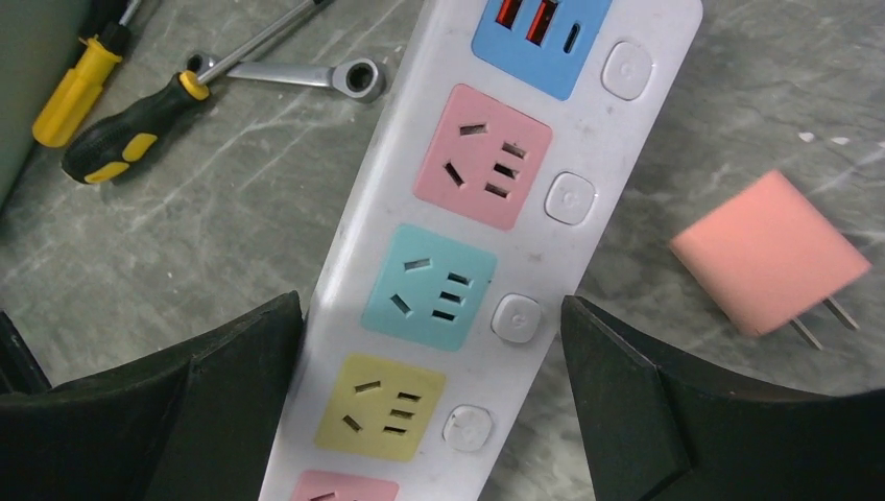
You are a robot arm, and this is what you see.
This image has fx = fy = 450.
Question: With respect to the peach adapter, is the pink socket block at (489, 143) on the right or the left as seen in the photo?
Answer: left

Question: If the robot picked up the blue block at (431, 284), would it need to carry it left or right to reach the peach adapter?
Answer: right

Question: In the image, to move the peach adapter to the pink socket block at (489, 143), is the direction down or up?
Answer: up

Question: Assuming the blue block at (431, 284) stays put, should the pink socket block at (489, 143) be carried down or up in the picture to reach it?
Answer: down

